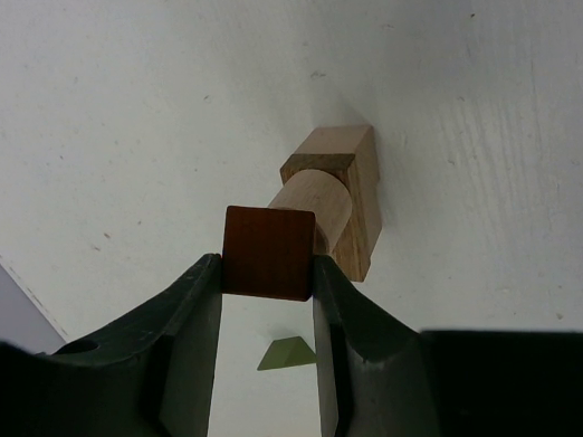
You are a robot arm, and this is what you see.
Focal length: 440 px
Q1. Pick the farther one: the spot at pixel (x=274, y=56) or the spot at pixel (x=306, y=215). Reply in plain English.
A1. The farther one is the spot at pixel (x=274, y=56).

Q2. Measure the straight-line distance from the spot at pixel (x=574, y=11) to the spot at pixel (x=386, y=47). No need to be exact. Reply in plain English.
A2. It comes to 0.07m.

Q3. How much farther than the spot at pixel (x=574, y=11) is the spot at pixel (x=386, y=47) from the camera? No need to be exact. Reply in plain English.
A3. Estimated 0.03m.

Q4. Tell me the distance between the spot at pixel (x=274, y=56) and the spot at pixel (x=399, y=211). No need to be exact. Reply in plain English.
A4. About 0.10m, straight-line.

Q5. Okay, the spot at pixel (x=399, y=211) versus the spot at pixel (x=428, y=91): which one's closer to the camera? Reply in plain English.
A5. Looks like the spot at pixel (x=428, y=91).

Q6. Distance of the spot at pixel (x=545, y=15) from the lens? No need to be exact. Reply in plain English.
A6. Close to 0.15m.

Q7. Calculate the distance from the spot at pixel (x=306, y=215) to the spot at pixel (x=428, y=91). No need to be exact. Reply in plain English.
A7. My estimate is 0.09m.

